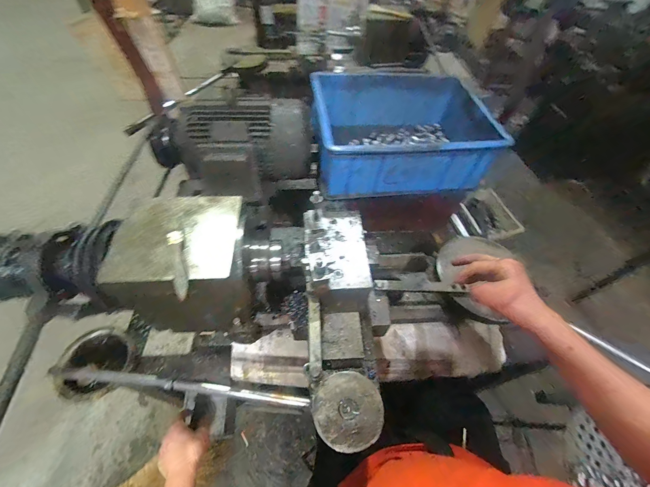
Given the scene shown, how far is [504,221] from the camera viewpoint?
865 mm

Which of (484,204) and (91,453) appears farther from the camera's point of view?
(91,453)

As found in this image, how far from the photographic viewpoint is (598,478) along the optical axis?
1.676 feet

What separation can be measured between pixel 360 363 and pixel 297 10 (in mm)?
2772

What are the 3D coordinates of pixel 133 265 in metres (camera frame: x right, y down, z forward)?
(-0.262, 0.030, 0.395)

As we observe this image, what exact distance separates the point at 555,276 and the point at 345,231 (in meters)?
1.91

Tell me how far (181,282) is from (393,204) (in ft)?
1.90

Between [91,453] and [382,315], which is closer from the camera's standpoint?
[382,315]

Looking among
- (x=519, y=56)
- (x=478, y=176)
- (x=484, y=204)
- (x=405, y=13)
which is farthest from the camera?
(x=519, y=56)

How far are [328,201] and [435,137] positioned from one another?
0.41 m

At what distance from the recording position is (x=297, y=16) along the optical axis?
2345 mm

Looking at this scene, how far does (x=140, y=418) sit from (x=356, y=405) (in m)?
1.19

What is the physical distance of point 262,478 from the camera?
107.6 cm

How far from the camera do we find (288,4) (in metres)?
2.28

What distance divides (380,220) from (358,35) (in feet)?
2.71

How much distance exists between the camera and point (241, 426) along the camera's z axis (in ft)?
3.80

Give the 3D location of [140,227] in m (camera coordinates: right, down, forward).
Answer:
(-0.278, -0.024, 0.435)

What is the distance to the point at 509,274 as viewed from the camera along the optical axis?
39.3 cm

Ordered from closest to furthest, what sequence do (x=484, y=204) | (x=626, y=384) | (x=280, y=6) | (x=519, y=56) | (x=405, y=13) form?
(x=626, y=384) < (x=484, y=204) < (x=405, y=13) < (x=519, y=56) < (x=280, y=6)

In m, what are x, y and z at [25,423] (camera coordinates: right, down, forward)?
(-1.133, 0.683, 1.089)

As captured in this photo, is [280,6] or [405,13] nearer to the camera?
[405,13]

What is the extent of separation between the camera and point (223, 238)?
0.44 metres

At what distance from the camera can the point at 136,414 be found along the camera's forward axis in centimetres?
116.7
